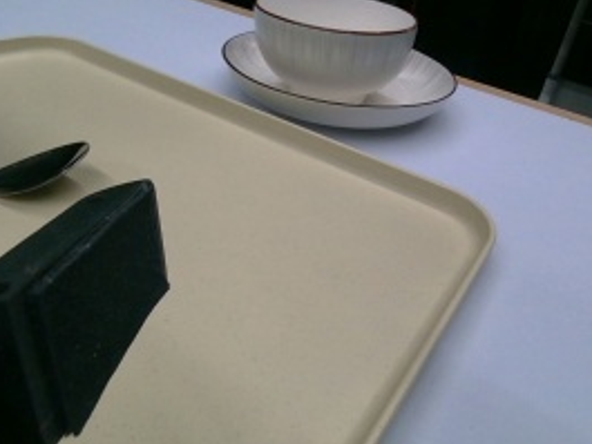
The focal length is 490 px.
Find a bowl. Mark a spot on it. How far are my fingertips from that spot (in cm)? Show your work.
Where the fingertips would meet: at (390, 206), depth ≈ 11.2 cm
Bowl: at (333, 36), depth ≈ 29.2 cm
Forward = object depth − fingertip depth = 29.2 − 11.2 = 18.0 cm
Right of the fingertips ≈ -2.0 cm
Down from the fingertips ≈ -9.2 cm
Total distance = √(forward² + right² + down²) = √(18.0² + (-2.0)² + (-9.2)²) = 20.3 cm
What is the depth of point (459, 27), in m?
1.616
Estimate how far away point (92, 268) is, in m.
0.065
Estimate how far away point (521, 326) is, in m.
0.201
